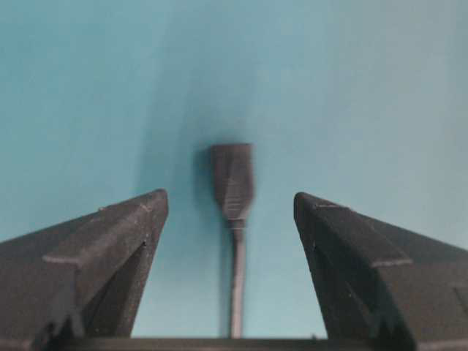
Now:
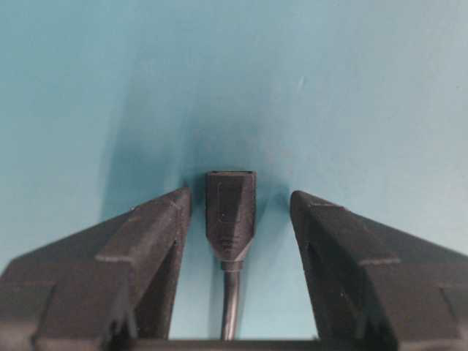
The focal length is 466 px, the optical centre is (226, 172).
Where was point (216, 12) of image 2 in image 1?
[222, 15]
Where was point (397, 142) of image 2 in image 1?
[374, 115]
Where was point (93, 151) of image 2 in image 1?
[124, 128]
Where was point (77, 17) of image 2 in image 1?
[112, 21]
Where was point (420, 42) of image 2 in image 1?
[386, 34]
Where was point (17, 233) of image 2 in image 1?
[61, 199]
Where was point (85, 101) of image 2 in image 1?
[118, 87]
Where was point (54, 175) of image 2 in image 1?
[93, 149]
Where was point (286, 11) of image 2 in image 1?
[277, 13]
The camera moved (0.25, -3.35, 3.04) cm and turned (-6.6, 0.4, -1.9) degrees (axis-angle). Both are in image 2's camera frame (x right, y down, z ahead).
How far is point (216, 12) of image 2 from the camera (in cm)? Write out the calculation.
Same point in image 1: (222, 15)
Lens distortion: small
With the camera's turn undone = (222, 15) rotated by (6.6, -0.4, 1.9) degrees = (225, -48)
Parallax in y = -48 − 12 = -60 px
Pixels from centre = -48 − 172 = -220 px
Depth = (focal length × move down − pixels from centre × move ahead) / parallax = (466 × (-3.35) − (-220) × 3.04) / (-60) = (-1561.1 − (-668.8)) / (-60) = -892.3 / (-60) = 14.9 cm
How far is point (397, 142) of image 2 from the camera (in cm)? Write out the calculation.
Same point in image 1: (374, 115)
Lens distortion: small
With the camera's turn undone = (374, 115) rotated by (6.6, -0.4, 1.9) degrees = (376, 65)
Parallax in y = 65 − 142 = -77 px
Pixels from centre = 65 − 172 = -107 px
Depth = (focal length × move down − pixels from centre × move ahead) / parallax = (466 × (-3.35) − (-107) × 3.04) / (-77) = (-1561.1 − (-325.28)) / (-77) = -1235.82 / (-77) = 16.0 cm
